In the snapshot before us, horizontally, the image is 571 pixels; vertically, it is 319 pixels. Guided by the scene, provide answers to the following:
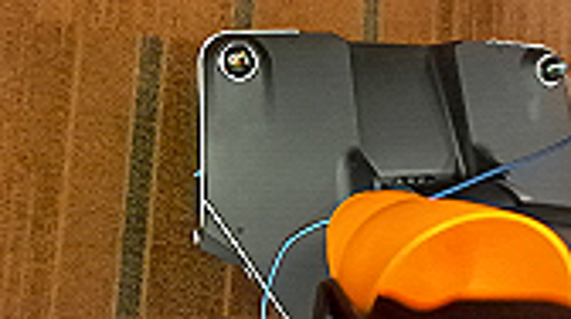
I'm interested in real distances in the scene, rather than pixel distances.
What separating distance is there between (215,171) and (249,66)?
15.8cm

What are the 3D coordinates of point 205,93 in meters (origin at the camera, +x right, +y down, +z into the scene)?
(-0.111, -0.093, 0.430)

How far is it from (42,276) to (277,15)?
0.761 m

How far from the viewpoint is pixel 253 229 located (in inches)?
16.26

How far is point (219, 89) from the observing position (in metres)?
0.432

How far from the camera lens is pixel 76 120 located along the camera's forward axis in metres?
0.649

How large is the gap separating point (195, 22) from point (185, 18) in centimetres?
2.3

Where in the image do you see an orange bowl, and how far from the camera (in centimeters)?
[443,246], 16.3 centimeters

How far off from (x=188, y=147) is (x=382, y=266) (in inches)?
24.40

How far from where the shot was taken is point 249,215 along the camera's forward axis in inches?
16.36

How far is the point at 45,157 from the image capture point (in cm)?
63.5

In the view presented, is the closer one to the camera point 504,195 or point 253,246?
point 253,246

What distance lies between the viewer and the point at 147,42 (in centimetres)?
67.8

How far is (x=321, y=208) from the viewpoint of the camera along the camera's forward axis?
0.428 m

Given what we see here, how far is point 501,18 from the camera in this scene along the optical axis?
0.878m

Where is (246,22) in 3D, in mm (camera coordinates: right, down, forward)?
(-91, -324, 723)

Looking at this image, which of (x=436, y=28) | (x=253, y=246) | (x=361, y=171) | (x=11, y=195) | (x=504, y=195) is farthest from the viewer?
(x=436, y=28)

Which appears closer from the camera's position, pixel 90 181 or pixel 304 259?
pixel 304 259
